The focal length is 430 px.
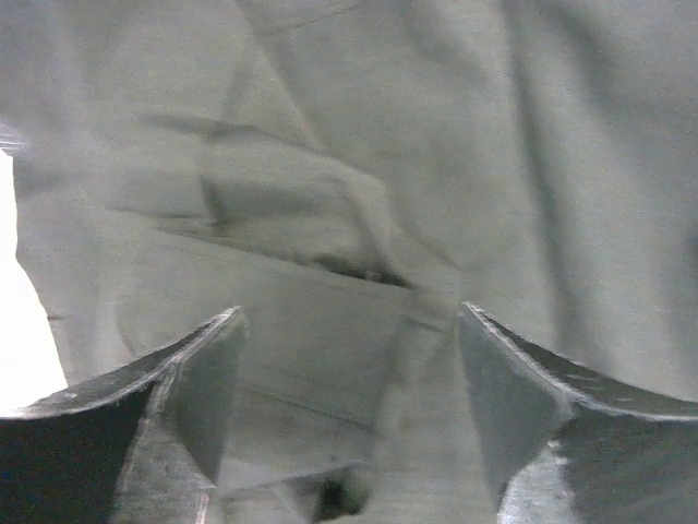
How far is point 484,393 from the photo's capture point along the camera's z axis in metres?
0.12

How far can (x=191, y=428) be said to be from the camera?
0.10 meters

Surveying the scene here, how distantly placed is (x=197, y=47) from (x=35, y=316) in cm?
18.1

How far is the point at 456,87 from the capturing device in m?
0.17

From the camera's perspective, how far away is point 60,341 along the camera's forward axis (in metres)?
0.24

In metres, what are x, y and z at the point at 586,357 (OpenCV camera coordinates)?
(0.094, 0.038, 0.172)

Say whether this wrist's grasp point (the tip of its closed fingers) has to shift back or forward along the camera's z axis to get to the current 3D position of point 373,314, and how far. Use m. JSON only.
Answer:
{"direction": "forward", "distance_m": 0.045}

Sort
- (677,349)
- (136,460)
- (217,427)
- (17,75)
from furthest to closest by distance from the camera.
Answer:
(17,75), (677,349), (217,427), (136,460)

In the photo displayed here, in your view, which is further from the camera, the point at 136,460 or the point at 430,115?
the point at 430,115

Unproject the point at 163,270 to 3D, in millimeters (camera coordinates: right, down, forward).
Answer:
(-98, 3, 218)

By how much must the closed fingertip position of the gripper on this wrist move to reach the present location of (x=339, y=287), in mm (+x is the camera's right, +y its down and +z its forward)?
(-5, -8, 47)

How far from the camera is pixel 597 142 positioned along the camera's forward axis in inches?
6.32

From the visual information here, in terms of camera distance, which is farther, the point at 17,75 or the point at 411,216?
the point at 17,75

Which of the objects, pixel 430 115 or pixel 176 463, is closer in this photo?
pixel 176 463

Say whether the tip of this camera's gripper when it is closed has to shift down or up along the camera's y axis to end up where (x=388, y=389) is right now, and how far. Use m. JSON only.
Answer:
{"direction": "down", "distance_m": 0.040}

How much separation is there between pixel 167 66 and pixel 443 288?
166mm

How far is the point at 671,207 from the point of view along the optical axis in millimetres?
158

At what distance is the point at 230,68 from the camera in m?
0.19

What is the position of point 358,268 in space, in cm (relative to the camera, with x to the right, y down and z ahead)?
(0.1, 0.2, 19.3)

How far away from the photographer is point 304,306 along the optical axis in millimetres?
202

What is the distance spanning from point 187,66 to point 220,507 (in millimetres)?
227

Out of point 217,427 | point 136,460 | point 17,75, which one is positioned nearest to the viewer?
point 136,460

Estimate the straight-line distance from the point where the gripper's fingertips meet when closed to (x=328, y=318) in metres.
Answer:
0.05

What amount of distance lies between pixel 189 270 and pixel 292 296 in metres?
0.06

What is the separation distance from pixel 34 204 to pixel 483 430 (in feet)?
0.83

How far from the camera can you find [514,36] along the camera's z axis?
6.46 inches
